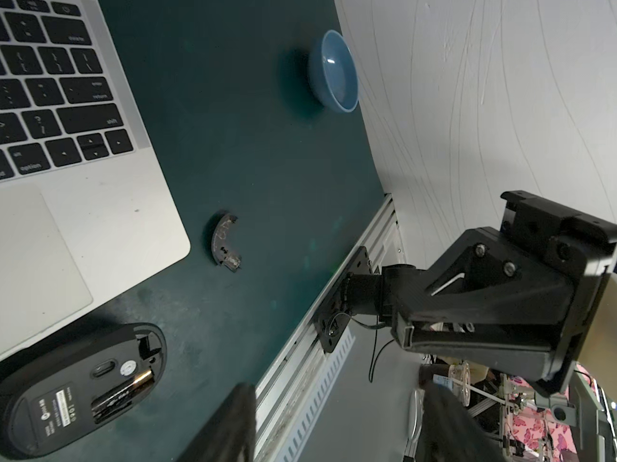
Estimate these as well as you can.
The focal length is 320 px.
Q: Camera-to-laptop range in m? Roughly is fine. Leave out the unit.
A: 0.21
Q: For the next grasp on the laptop, shift left or shift right?
A: left
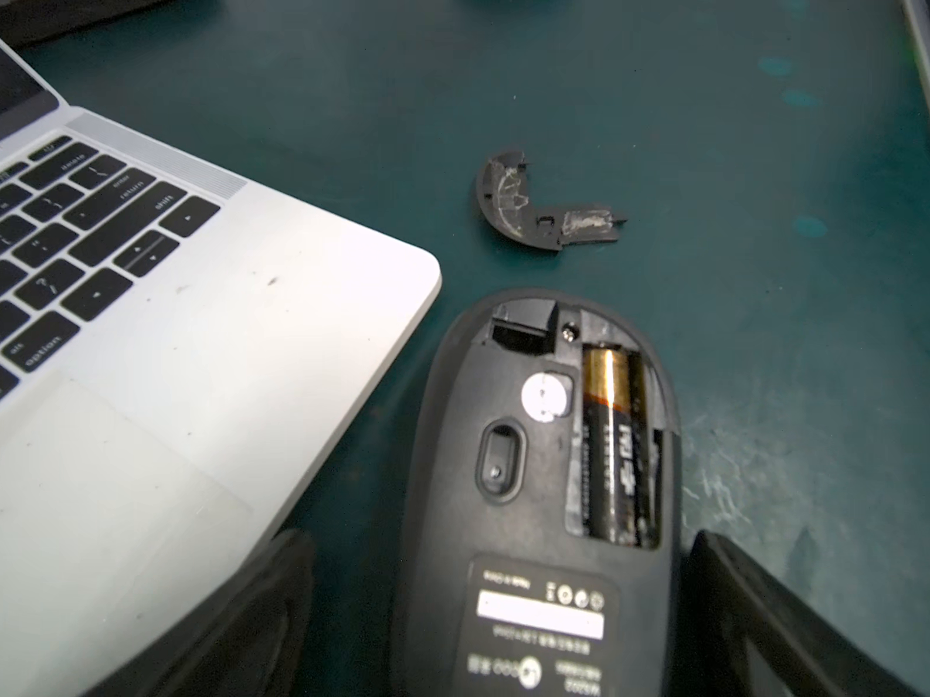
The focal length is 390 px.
Q: Camera-to-laptop range in m? Roughly is fine. Leave out the unit.
A: 0.13
Q: For the next grasp on the laptop, shift left or shift right?
A: left
